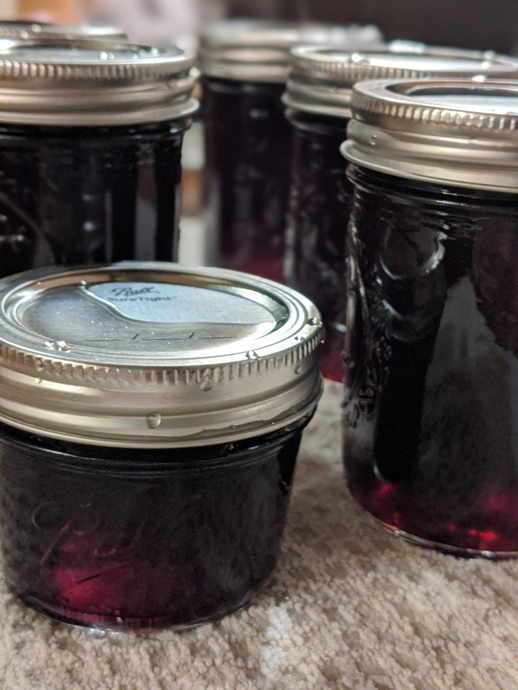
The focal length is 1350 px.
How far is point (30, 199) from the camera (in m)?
0.411
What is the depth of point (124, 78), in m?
0.404
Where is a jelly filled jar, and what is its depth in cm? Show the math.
Position in the image: (253, 135)
Edges: (235, 268), (268, 22)
Span in pixels = √((268 - 235)² + (268 - 22)²) = 248 px
Real span ≈ 9.6 cm
Distance = focal length · real span / span in pixels = 1350 · 9.6 / 248 = 52.3 cm
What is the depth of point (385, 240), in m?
0.382
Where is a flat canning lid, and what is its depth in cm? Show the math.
Position in the image: (269, 47)
Edges: (199, 56), (379, 31)
Span in pixels = √((379 - 199)² + (56 - 31)²) = 182 px
Real span ≈ 6.9 cm
Distance = focal length · real span / span in pixels = 1350 · 6.9 / 182 = 51.2 cm
